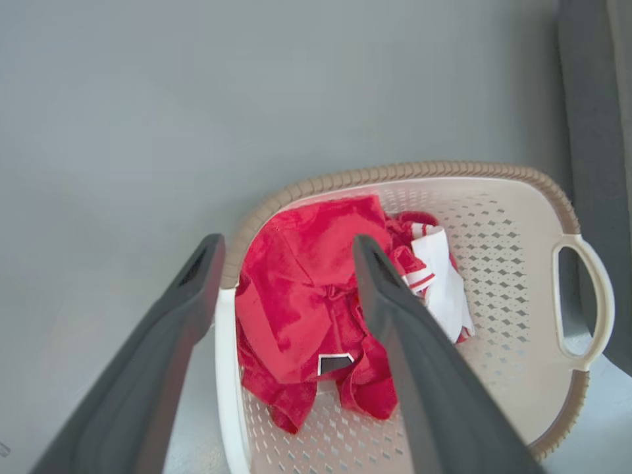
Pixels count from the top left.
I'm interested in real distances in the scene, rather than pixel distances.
Going straight from the spot at pixel column 53, row 45 to the spot at pixel column 103, row 334 covers 25.5 cm.
The camera is separated from the spot at pixel column 189, row 60 by 28.7 cm.
The distance between the lens and the spot at pixel column 314, row 259 is 23.3 cm.
The distance from the camera to the spot at pixel column 173, row 78 is 28.2 cm.
The spot at pixel column 6, row 331 has a depth from the camera of 23.1 cm.
Along the camera's viewing axis, the spot at pixel column 103, row 334 is 26.3 cm out.
In camera coordinates, the spot at pixel column 53, row 45 has a depth of 23.9 cm.
Measured from the camera, the spot at pixel column 343, row 228 is 24.3 cm away.
